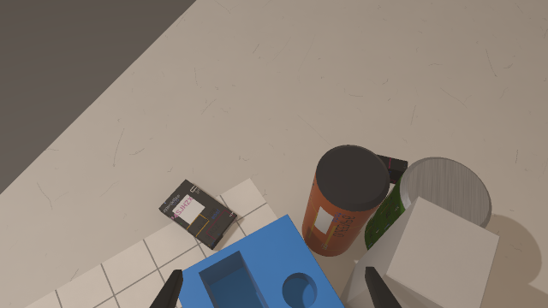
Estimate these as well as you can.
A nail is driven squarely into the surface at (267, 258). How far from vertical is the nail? about 0°
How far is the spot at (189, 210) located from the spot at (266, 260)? about 4.8in
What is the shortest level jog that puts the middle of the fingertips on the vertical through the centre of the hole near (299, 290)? about 0.9in
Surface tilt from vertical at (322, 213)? about 0°
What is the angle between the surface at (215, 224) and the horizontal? about 0°
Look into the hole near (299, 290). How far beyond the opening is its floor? about 0.9in
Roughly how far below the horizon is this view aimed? about 60°
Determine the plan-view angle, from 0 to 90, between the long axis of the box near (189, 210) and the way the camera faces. about 56°
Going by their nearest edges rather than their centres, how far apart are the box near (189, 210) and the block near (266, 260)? about 1.0in
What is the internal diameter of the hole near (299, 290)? about 1.0in
